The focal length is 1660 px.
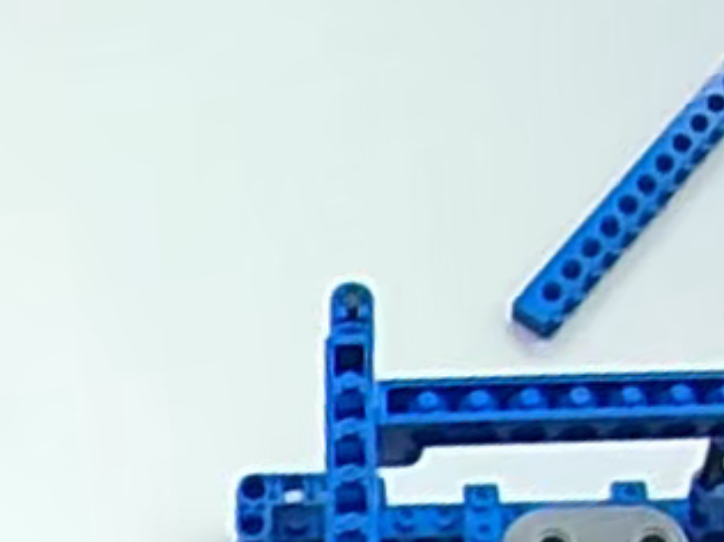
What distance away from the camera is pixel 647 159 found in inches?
16.27

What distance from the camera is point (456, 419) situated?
26.3 centimetres

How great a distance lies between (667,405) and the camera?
0.262 m

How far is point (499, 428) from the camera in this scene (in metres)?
0.265

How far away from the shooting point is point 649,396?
0.262m

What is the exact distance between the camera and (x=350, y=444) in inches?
10.19

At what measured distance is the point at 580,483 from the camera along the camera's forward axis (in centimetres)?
36.2

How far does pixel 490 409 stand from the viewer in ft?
0.863
